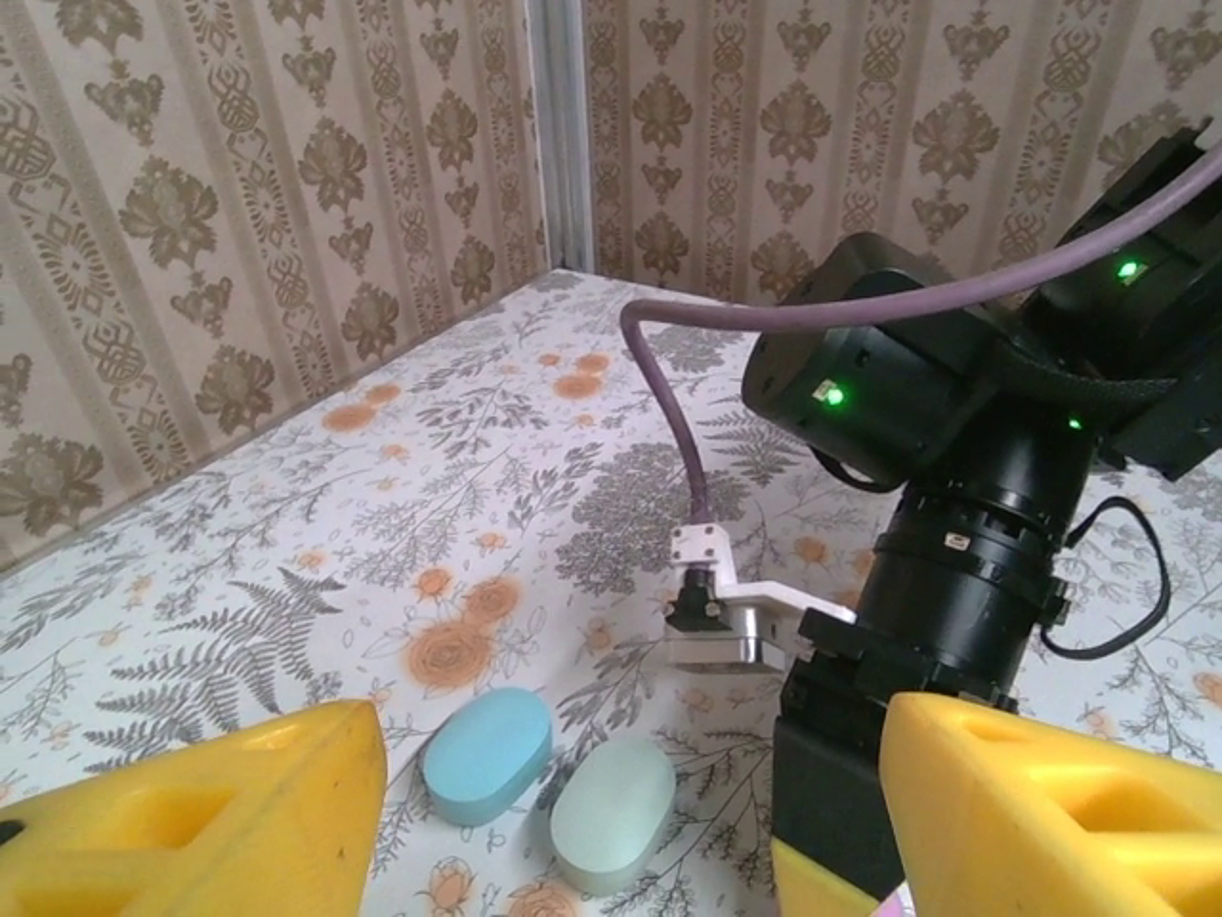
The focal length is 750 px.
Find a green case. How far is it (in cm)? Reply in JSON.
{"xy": [613, 812], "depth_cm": 28.7}
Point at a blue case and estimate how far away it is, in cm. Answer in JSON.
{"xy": [487, 753], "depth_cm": 30.8}
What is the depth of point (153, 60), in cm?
46.9
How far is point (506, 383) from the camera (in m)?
0.620
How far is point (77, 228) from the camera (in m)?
0.459
